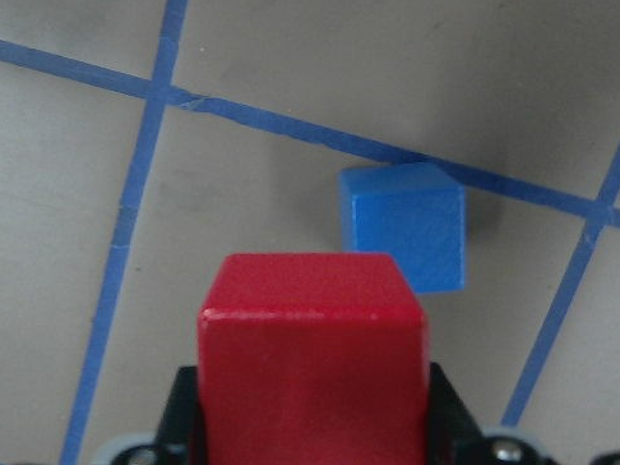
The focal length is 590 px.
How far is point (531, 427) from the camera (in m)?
0.341
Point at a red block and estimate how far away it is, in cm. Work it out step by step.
Pixel: (313, 341)
Edge pixels: (199, 371), (428, 371)
Apparent size = 428 - 199 = 229 px
Real size ~ 5.0 cm
Distance from the camera = focal length * real size / apparent size = 590 * 5.0 / 229 = 12.9 cm
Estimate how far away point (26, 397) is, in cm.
33.7
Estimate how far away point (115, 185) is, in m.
0.308
